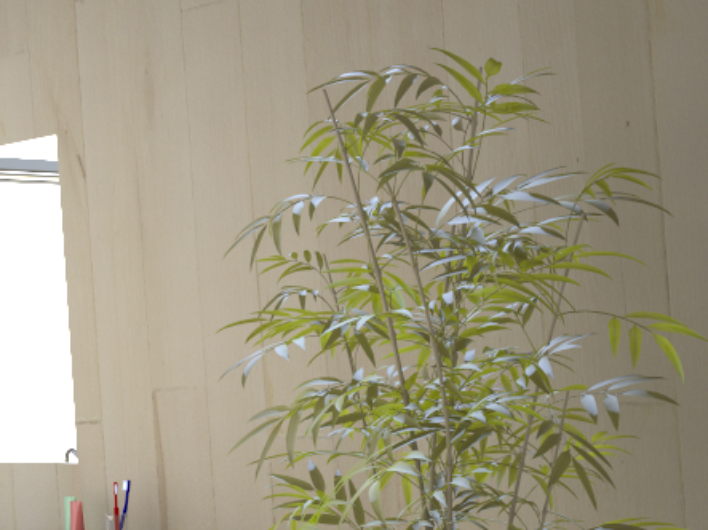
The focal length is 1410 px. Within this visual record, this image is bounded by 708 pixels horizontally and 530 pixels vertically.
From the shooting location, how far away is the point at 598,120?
2783 millimetres

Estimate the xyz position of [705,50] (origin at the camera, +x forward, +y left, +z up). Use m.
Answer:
(2.66, -0.64, 0.39)

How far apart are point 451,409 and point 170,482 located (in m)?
1.41

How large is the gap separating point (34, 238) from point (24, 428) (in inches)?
20.3

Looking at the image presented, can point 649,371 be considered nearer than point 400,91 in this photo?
No

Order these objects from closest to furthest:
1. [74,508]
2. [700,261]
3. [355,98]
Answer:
[700,261]
[355,98]
[74,508]

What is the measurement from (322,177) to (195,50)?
49 cm

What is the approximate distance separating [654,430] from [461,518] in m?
0.58

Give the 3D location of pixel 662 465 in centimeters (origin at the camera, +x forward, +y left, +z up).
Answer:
(271, -58, -38)

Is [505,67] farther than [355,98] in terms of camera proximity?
No

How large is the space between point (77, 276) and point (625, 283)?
152 cm

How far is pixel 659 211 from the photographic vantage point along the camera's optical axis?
8.90ft

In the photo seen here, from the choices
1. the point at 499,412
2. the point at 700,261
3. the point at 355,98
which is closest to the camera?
the point at 499,412

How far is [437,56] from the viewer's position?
9.82 ft

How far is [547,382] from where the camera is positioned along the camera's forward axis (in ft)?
7.44

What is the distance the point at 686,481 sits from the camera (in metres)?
2.68

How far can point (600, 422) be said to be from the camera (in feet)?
9.14

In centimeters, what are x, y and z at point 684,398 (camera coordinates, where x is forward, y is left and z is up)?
(269, -62, -25)

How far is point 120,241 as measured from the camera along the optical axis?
3541 millimetres

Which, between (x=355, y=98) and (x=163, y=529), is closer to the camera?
(x=355, y=98)

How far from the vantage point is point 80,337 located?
3.63m

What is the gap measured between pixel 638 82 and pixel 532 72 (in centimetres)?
25

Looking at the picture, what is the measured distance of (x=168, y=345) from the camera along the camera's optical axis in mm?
3450
